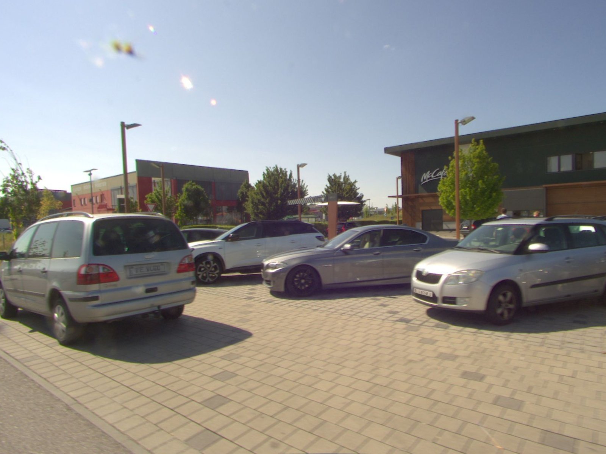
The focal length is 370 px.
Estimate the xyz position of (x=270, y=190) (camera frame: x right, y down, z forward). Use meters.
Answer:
(-2.72, -3.04, 32.30)

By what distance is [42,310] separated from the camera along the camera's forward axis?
5781 millimetres

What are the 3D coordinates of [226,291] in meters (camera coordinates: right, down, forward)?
(-1.79, 1.46, 8.87)

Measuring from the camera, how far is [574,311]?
581cm

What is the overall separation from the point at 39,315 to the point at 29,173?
56.4 feet

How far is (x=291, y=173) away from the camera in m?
33.6

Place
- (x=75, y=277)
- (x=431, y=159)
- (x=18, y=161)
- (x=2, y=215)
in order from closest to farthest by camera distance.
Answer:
(x=75, y=277) → (x=18, y=161) → (x=431, y=159) → (x=2, y=215)

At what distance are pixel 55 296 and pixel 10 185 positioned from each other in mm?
18708

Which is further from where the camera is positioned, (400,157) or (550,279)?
(400,157)

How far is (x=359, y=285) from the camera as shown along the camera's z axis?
793 cm

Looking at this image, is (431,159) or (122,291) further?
(431,159)

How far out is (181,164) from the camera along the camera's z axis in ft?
224

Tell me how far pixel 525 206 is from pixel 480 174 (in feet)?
65.6

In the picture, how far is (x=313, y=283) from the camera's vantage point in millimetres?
7863

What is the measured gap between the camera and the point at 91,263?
4.90 meters

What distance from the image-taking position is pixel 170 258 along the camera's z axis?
5.60m

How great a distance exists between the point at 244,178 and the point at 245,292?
72.2m

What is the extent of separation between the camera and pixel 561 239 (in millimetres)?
5790

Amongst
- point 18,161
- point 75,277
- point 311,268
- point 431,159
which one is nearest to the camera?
point 75,277

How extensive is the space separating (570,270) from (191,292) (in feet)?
19.0

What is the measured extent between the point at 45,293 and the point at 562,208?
3793 centimetres

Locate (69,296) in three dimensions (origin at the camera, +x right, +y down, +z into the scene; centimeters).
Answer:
(-298, 85, 494)

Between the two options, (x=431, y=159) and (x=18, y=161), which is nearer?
(x=18, y=161)
